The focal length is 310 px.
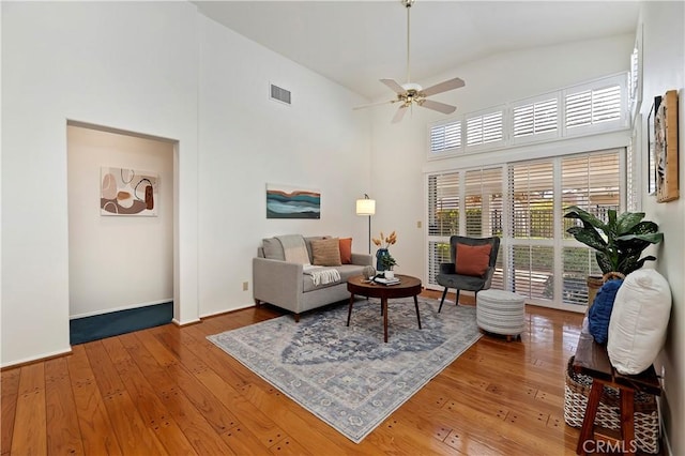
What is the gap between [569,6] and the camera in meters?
3.24

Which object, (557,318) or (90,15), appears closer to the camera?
(90,15)

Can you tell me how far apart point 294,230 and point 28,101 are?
3063 mm

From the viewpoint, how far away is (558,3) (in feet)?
10.6

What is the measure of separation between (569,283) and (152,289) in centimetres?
559

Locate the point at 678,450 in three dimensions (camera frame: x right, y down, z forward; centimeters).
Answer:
(148, 98, 135)

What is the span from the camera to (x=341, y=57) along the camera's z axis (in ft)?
14.9

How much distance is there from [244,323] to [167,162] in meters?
2.68

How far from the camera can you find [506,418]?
1818mm

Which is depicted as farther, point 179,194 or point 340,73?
point 340,73

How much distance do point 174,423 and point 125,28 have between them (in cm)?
354

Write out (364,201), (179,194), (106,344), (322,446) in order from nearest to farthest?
(322,446) < (106,344) < (179,194) < (364,201)

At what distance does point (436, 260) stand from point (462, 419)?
11.3ft

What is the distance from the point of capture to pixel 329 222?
5277mm

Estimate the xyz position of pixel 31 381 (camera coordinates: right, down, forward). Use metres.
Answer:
(-2.26, 1.12, 2.23)

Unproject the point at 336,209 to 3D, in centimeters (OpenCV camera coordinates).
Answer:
(-10, -33, 544)

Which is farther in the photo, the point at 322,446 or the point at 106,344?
the point at 106,344

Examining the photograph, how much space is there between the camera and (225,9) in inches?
139

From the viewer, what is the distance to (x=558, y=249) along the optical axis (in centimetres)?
397

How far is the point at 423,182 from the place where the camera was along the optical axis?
525 cm

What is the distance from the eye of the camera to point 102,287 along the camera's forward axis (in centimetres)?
391

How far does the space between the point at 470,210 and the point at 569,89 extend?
1935mm

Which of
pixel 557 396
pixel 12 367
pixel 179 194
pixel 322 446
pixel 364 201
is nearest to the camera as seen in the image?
pixel 322 446
